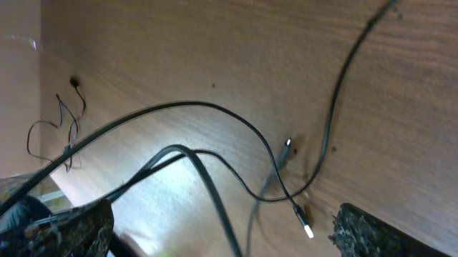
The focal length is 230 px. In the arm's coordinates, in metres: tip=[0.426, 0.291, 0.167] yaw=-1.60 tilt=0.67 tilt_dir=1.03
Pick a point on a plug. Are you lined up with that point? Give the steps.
Plug: at (301, 215)
Where the gripper would land, going straight down: (323, 146)
Offset right in the image ≈ -0.019 m
Offset up in the image ≈ -0.079 m
Image right, in the arm's axes = (cos(yaw), sin(yaw)) = (cos(-1.60), sin(-1.60)) = (-0.029, -1.000)
Image up, in the arm's axes = (-sin(yaw), cos(yaw)) = (1.000, -0.029)
Move = offset right × image right + offset up × image up = -0.019 × (-0.029, -1.000) + (-0.079) × (1.000, -0.029) = (-0.078, 0.021) m
Target = tip + move = (0.426, 0.291) + (-0.078, 0.021) = (0.348, 0.312) m
Length of the move = √((-0.078)² + 0.021²) = 0.081 m
Lined up (within 0.02 m)? 0.081 ≥ 0.02, so no
